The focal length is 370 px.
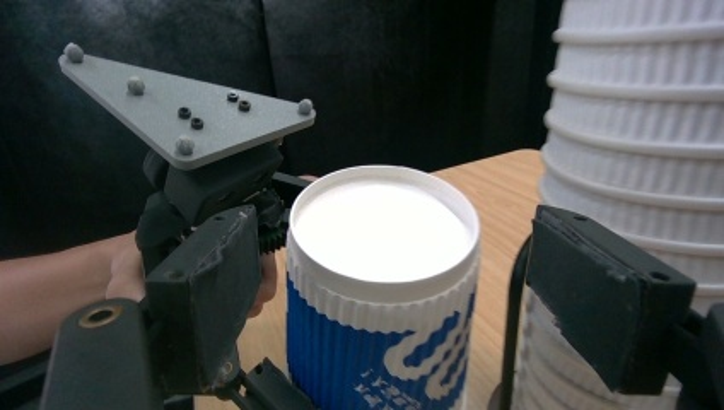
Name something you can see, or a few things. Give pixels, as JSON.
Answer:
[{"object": "cup", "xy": [383, 282]}]

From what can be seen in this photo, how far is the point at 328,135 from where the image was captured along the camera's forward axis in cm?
127.5

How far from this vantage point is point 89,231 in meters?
1.071

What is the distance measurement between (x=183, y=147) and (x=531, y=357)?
174mm

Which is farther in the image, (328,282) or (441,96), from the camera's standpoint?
(441,96)

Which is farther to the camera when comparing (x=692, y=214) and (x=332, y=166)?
(x=332, y=166)

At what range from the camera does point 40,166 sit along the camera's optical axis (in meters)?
0.967

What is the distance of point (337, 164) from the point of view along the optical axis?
4.315ft

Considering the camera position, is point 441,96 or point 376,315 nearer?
point 376,315

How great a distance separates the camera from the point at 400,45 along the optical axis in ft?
4.117

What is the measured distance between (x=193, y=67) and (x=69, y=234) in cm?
60.0

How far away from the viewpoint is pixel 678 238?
0.111 m

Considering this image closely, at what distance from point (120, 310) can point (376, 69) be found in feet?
4.221

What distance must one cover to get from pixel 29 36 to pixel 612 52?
118.2 centimetres

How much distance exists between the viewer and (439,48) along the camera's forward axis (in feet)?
4.333

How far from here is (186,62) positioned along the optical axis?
1.030 metres

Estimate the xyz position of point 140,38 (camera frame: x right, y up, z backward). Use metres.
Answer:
(-0.574, 0.433, -0.959)

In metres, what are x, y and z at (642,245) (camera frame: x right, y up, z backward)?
(0.089, -0.013, -0.116)
